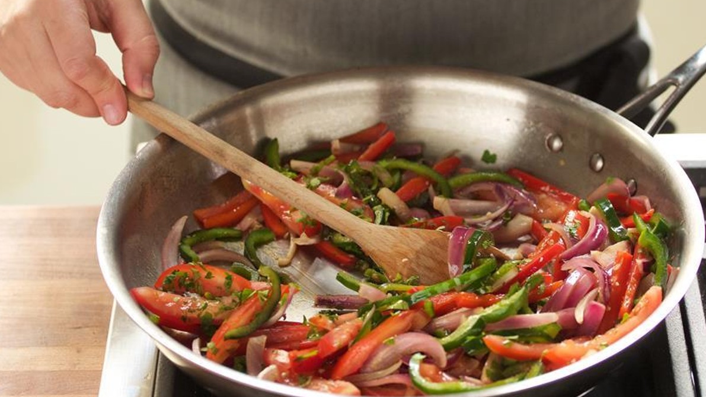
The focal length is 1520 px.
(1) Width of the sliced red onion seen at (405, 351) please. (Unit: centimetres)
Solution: 1 cm
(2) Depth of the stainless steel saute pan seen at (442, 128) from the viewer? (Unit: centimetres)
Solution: 88 cm
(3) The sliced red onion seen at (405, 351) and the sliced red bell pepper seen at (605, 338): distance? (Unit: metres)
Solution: 0.09 m
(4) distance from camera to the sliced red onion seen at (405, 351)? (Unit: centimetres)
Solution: 72 cm
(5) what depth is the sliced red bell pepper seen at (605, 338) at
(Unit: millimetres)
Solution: 713 mm
